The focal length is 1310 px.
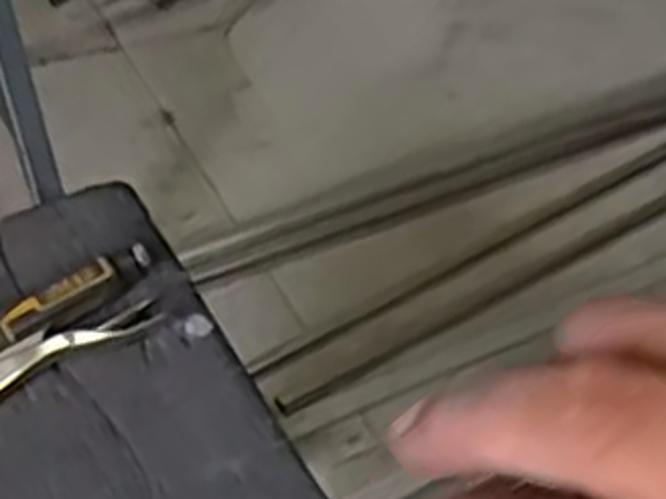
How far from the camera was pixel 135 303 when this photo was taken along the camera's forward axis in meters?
0.807

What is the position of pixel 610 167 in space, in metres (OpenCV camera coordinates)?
(0.299, -0.088, 1.454)

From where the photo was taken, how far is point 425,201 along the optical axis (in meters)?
1.382

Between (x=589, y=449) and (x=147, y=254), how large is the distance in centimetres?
61.8

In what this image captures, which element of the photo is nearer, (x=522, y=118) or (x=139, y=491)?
(x=139, y=491)

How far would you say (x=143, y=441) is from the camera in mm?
758

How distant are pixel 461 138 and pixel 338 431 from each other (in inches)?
16.31

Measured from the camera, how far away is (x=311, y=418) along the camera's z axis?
1.209 metres

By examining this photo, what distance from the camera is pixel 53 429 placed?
75.5 centimetres

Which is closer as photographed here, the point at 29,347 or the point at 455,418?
the point at 455,418

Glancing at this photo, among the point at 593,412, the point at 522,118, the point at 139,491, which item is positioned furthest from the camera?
the point at 522,118

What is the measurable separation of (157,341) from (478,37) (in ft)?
2.491

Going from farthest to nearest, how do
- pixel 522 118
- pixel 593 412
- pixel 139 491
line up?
1. pixel 522 118
2. pixel 139 491
3. pixel 593 412

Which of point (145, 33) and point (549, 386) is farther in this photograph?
point (145, 33)

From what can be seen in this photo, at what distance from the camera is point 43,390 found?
0.773 metres

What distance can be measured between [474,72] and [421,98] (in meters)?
0.064

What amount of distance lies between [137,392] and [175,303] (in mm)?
64

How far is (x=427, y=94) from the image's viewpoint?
1471 millimetres

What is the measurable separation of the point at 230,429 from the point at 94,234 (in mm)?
161

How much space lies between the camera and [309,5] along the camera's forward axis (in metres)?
1.577

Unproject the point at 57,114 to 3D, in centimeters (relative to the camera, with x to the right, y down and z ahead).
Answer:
(-29.9, -14.7, 141.5)

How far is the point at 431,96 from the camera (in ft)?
4.818

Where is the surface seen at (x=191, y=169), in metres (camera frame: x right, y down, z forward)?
(-0.150, -0.085, 1.390)
